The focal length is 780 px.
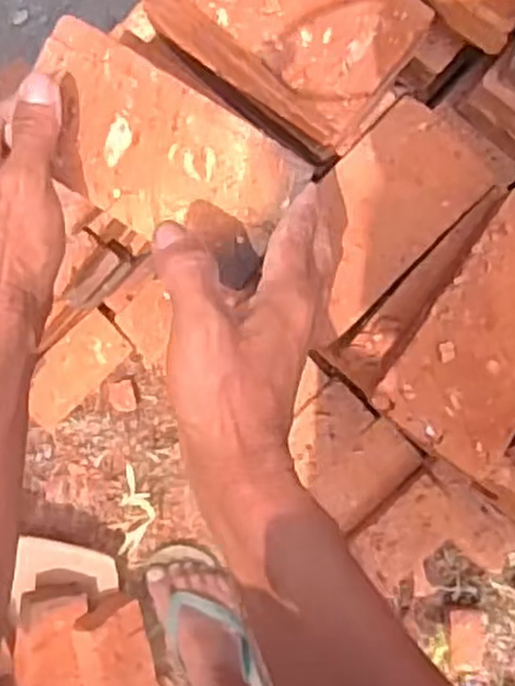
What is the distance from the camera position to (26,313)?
36.8cm

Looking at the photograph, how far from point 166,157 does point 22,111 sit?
75mm

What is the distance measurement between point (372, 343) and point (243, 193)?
15.7 cm

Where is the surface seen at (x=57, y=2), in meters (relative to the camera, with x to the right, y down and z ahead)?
(-0.256, -0.438, 0.948)

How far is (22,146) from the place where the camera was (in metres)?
0.358

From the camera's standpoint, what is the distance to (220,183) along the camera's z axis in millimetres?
392

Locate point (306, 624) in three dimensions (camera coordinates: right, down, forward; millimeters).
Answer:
(19, 109, 318)

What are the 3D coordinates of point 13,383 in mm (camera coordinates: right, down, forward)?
(-114, 17, 362)

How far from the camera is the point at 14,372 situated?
362 millimetres

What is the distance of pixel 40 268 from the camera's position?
1.210 ft

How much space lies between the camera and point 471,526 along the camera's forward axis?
1175 mm

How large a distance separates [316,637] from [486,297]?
23.0 centimetres

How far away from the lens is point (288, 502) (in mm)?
324

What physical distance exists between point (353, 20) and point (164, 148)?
12.1 cm

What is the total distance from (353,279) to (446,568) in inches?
31.54

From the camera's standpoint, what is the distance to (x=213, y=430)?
0.317 meters

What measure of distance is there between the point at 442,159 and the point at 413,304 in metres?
0.094

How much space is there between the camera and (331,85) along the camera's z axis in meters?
0.399
